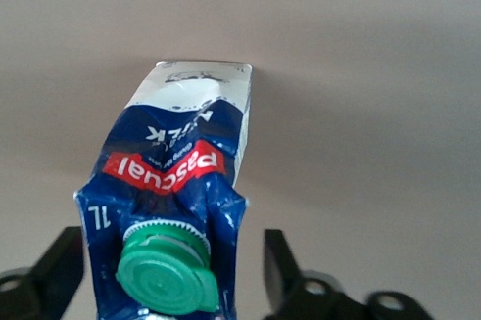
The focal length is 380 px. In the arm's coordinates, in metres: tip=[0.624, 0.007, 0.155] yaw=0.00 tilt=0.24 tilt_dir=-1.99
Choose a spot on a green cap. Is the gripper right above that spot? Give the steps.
Green cap: at (164, 273)
Where the gripper would land: (177, 244)
Offset right in the image ≈ 0.002 m
Offset up in the image ≈ 0.022 m, ignoring height (the point only appears below the landing spot because of the viewpoint)
Image right, in the arm's axes = (cos(yaw), sin(yaw)) = (cos(0.00), sin(0.00)) = (1.000, 0.000)
Image up, in the arm's axes = (-sin(yaw), cos(yaw)) = (0.000, 1.000)
Move = offset right * image right + offset up * image up = 0.002 * (1.000, 0.000) + 0.022 * (0.000, 1.000) = (0.002, 0.022) m
Goal = tip + move = (0.624, 0.007) + (0.002, 0.022) = (0.626, 0.029) m
Length of the move = sqrt(0.002^2 + 0.022^2) = 0.022 m
Lined up (within 0.02 m)? 0.022 >= 0.02, so no
